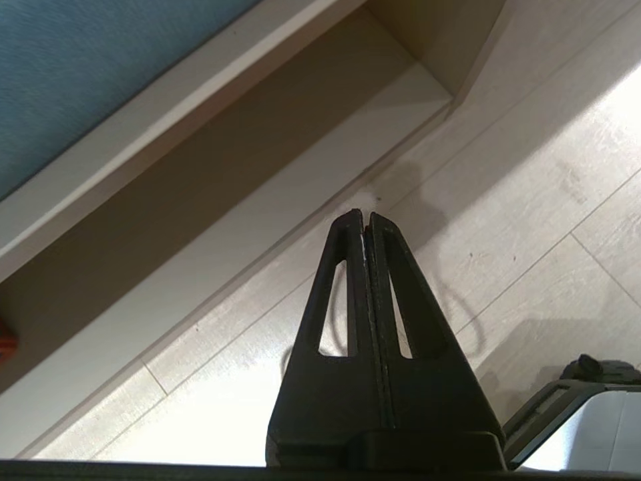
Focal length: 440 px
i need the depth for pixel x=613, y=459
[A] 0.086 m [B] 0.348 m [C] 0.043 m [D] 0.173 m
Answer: B
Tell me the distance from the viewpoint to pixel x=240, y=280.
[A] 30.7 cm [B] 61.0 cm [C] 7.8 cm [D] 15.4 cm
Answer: B
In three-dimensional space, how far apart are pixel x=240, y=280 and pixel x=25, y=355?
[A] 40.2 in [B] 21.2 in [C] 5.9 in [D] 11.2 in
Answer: D
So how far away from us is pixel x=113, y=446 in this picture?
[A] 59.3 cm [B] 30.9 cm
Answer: A
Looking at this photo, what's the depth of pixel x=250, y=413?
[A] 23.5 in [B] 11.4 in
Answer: A
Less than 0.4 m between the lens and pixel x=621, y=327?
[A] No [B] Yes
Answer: A
